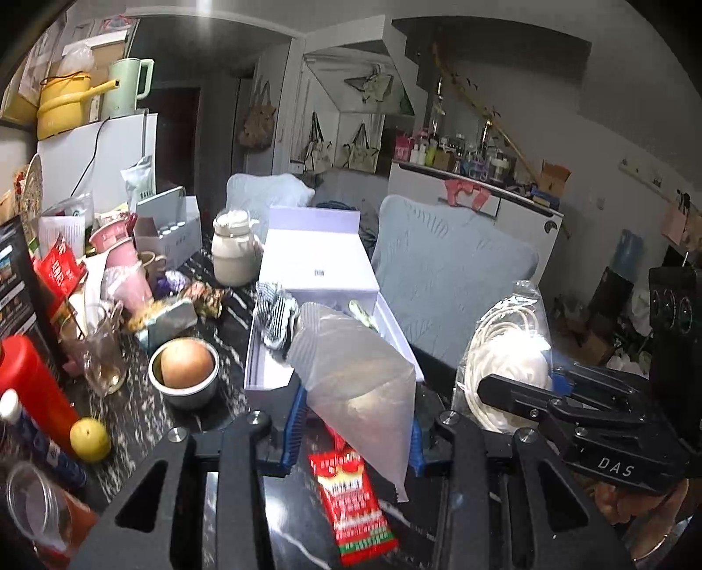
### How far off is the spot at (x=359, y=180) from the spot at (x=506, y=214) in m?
1.377 m

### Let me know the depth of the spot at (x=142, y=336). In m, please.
0.332 m

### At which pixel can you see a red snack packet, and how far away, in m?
(x=356, y=496), 0.225 m

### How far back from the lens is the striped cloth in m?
0.377 m

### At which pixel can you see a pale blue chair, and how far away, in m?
(x=448, y=263), 0.661 m

